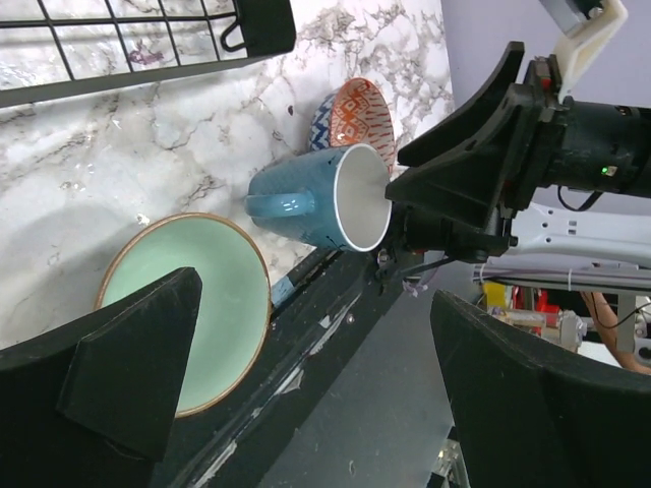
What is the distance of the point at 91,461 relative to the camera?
0.082 m

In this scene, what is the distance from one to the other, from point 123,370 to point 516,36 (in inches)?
29.73

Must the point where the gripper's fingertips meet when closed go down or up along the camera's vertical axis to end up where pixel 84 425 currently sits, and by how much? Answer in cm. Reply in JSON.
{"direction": "down", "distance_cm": 1.7}

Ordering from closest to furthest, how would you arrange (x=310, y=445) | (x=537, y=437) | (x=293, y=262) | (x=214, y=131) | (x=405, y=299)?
(x=537, y=437), (x=214, y=131), (x=293, y=262), (x=310, y=445), (x=405, y=299)

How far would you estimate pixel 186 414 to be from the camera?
0.762 feet

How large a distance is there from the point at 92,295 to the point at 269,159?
0.610 feet

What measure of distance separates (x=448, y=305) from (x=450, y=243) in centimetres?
41.5

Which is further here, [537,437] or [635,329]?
[635,329]

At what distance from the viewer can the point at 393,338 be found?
1.888 ft

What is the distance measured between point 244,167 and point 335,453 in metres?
0.348

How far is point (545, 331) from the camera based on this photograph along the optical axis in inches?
37.71

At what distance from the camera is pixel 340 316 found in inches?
18.36

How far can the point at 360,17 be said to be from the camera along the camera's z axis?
47.2 cm

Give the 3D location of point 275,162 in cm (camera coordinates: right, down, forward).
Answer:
(-4.9, -8.1, 37.0)

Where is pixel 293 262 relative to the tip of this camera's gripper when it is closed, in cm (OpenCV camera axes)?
(-2.8, -0.5, 24.8)

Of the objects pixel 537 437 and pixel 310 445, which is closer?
pixel 537 437

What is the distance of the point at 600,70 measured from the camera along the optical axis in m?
0.615

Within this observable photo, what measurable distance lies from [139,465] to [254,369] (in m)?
0.265

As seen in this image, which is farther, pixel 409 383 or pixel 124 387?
pixel 409 383

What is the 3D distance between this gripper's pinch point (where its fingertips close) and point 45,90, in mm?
143

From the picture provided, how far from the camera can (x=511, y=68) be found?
27.2cm

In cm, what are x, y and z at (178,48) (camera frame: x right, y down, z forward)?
(-10.8, -14.5, 28.5)

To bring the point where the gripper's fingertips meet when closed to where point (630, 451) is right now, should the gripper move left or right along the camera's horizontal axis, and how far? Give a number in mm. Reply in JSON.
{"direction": "right", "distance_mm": 48}

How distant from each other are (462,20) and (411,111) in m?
0.223

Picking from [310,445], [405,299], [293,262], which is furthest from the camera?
[405,299]

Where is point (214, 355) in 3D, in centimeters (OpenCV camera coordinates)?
(-7.8, 7.3, 27.2)

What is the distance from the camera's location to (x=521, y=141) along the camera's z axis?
0.236 m
